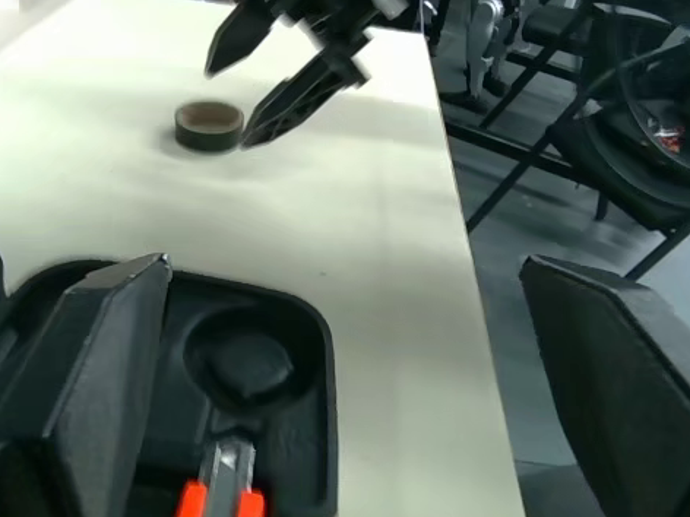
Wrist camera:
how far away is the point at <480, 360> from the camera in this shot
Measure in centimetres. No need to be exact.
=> Looks like 29 centimetres.
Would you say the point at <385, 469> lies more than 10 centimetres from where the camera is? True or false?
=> True.
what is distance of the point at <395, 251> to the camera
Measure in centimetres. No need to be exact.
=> Estimated at 35 centimetres.
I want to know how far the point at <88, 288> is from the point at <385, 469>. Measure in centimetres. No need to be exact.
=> The distance is about 18 centimetres.
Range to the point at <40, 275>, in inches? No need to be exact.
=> Roughly 10 inches from the viewpoint.
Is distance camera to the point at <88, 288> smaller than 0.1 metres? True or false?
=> True.
